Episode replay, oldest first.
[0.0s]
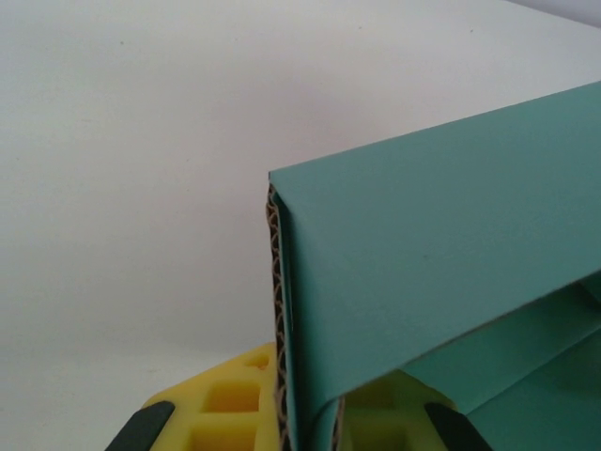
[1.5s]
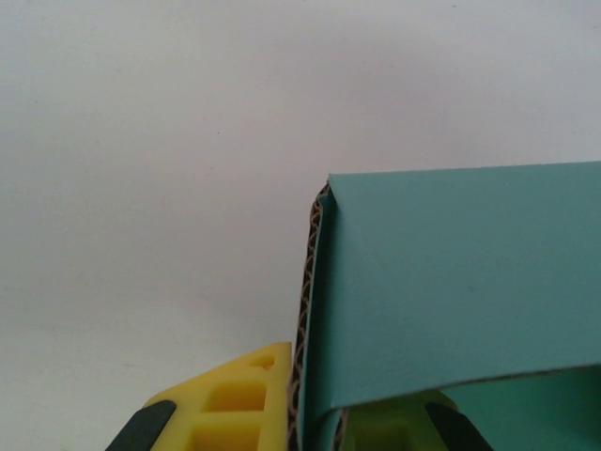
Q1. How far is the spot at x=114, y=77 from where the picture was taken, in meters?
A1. 0.183 metres

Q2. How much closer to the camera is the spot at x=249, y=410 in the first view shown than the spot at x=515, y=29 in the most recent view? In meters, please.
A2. 0.196 metres

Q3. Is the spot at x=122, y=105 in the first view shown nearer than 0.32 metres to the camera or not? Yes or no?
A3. yes

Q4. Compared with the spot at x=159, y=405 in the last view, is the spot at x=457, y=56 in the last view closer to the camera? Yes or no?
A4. no

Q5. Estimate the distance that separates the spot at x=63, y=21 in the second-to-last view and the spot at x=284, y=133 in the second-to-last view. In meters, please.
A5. 0.156 metres

